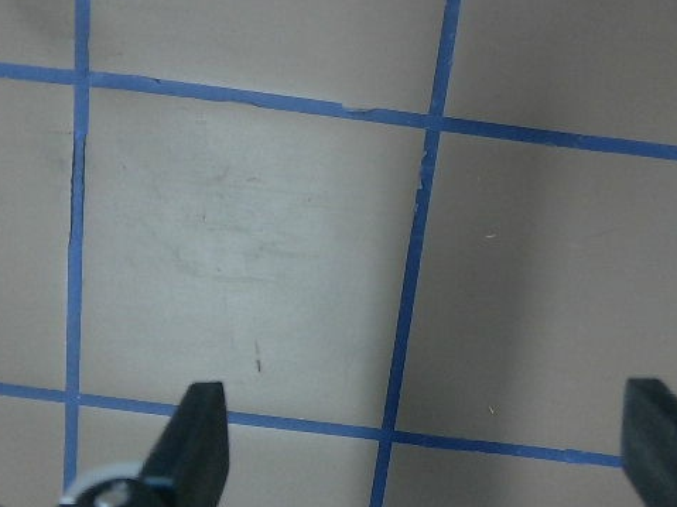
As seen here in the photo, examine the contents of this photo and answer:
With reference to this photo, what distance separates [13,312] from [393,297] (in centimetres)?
27.9

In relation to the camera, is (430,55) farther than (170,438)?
Yes

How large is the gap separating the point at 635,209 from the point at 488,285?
11.6 centimetres

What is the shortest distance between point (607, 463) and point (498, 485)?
0.085 metres

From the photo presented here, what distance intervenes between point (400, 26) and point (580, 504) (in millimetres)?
388

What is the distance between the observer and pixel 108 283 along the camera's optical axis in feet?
1.606

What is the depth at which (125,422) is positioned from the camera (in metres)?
0.518

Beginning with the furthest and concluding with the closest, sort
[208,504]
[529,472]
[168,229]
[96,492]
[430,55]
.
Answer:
[529,472], [168,229], [430,55], [208,504], [96,492]

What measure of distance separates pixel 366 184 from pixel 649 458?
0.346 m

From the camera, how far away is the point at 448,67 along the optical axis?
17.16 inches

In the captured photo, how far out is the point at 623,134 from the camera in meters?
0.440

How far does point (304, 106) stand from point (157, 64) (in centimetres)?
10.2

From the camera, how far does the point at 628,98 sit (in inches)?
17.08

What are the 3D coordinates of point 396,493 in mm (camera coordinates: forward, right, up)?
(521, 46, -188)

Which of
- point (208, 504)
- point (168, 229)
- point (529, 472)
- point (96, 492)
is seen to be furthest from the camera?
point (529, 472)

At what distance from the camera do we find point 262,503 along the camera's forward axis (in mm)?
530

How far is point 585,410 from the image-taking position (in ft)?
1.621

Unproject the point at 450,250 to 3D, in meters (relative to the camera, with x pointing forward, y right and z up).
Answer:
(0.468, 0.080, 0.002)

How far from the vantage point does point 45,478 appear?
0.535 meters

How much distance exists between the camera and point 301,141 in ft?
1.492

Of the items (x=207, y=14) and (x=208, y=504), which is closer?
(x=208, y=504)

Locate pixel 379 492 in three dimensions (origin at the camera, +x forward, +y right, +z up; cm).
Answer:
(52.2, 3.2, -18.7)

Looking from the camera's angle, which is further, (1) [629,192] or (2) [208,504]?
(1) [629,192]
